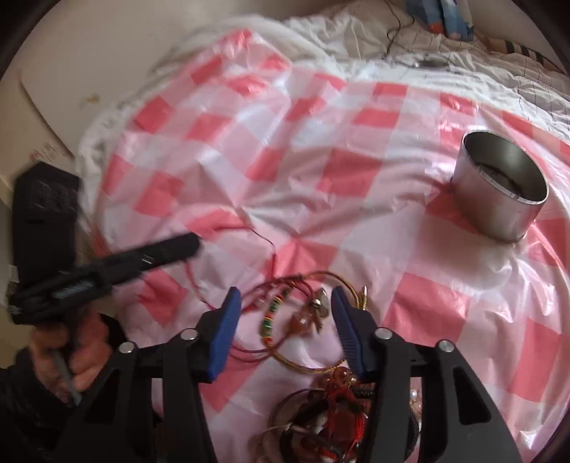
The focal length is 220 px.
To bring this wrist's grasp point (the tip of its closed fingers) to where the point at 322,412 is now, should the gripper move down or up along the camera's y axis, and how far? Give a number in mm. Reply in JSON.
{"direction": "down", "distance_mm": 65}

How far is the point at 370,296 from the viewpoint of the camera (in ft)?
0.471

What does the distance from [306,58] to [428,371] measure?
0.587 metres

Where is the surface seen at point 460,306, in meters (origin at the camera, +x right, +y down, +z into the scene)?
(0.118, 0.045, 0.109)

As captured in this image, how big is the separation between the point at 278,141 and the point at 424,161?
0.184m

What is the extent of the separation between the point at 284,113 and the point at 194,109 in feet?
0.445

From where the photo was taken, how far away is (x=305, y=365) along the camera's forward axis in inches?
5.06

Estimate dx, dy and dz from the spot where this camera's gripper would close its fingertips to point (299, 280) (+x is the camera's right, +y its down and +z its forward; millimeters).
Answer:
(9, -4, 45)

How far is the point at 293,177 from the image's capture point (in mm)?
236

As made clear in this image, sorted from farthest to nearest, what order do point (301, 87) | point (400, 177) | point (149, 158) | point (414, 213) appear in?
point (301, 87) > point (149, 158) > point (400, 177) > point (414, 213)

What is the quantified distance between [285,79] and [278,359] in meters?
0.392

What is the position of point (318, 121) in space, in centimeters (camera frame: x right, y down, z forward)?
(4.3, -15.6, 26.0)

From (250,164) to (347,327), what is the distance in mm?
246

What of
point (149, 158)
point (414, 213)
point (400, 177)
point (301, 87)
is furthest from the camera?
point (301, 87)

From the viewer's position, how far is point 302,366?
12.8 cm

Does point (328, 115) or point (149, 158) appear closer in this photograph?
point (149, 158)

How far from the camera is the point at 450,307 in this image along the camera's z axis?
0.112 m

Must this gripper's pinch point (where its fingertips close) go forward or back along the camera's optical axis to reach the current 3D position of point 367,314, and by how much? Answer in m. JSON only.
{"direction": "back", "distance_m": 0.037}

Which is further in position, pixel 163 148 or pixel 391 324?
pixel 163 148

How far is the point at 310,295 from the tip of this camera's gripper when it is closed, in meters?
0.035

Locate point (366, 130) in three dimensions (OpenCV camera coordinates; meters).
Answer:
(0.095, -0.129, 0.225)

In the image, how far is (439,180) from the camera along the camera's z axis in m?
0.170

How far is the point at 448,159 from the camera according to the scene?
0.176 meters

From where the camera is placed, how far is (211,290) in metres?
0.184

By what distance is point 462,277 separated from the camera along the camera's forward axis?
0.390 ft

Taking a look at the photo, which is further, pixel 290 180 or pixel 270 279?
pixel 290 180

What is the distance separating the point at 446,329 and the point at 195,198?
0.287 m
